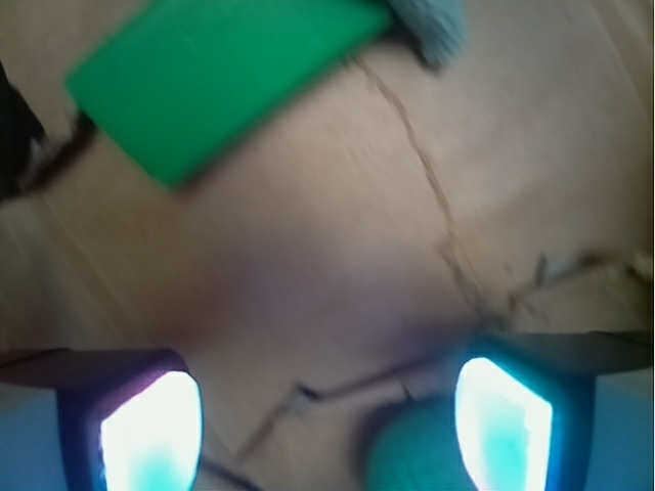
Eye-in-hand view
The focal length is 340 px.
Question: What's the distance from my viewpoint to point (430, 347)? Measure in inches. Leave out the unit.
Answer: 3.7

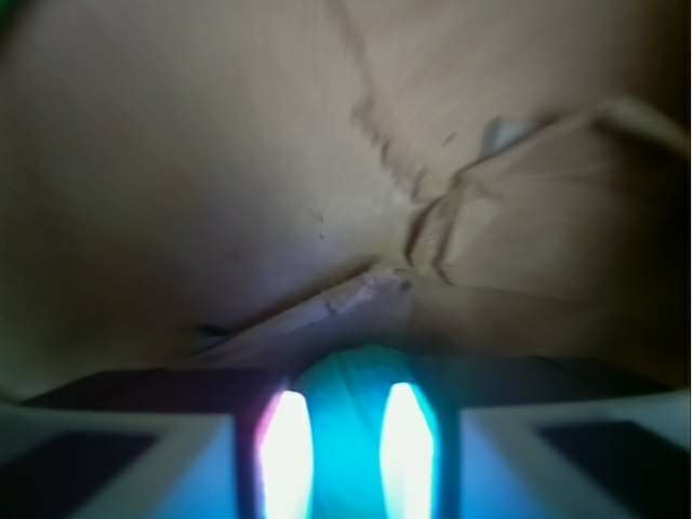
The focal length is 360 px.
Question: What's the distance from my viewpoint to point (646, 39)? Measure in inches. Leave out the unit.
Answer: 2.8

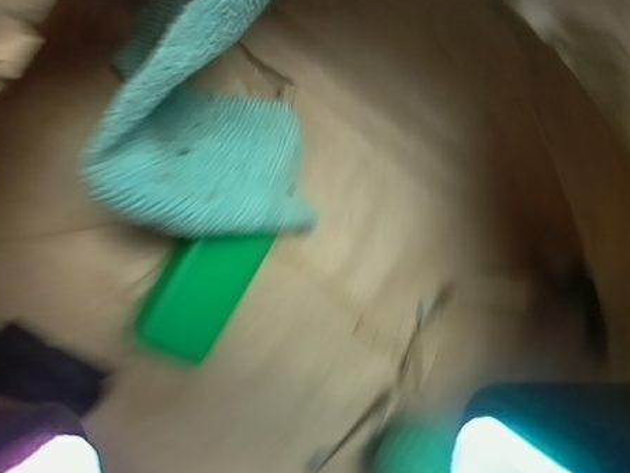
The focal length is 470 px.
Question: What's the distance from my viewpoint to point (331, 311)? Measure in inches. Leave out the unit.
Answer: 7.9

